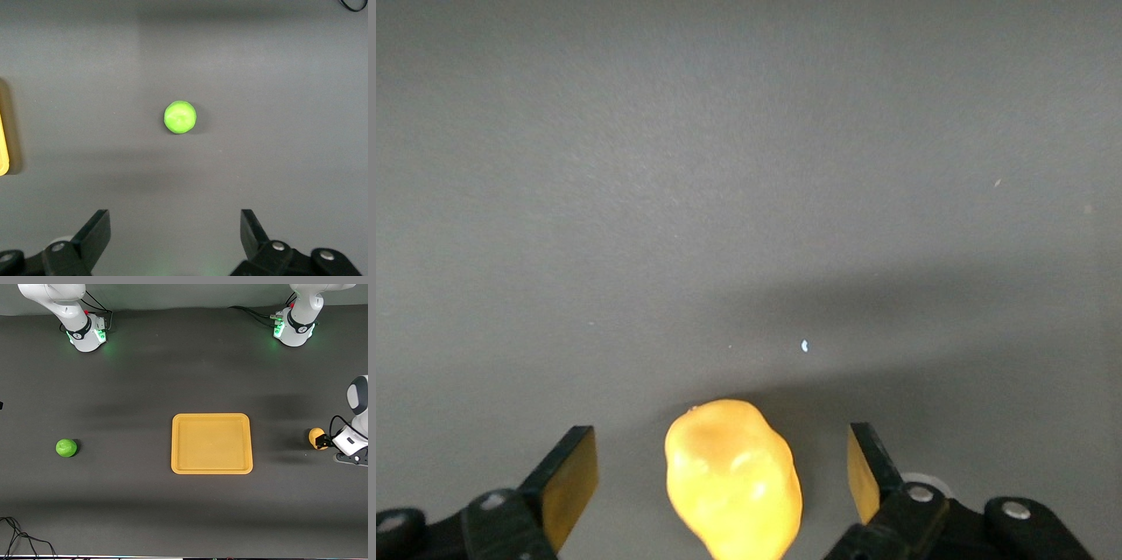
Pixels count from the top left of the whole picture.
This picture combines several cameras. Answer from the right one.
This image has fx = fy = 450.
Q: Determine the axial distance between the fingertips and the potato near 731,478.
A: 57 mm.
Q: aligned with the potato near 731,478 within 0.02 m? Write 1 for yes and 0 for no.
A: 0
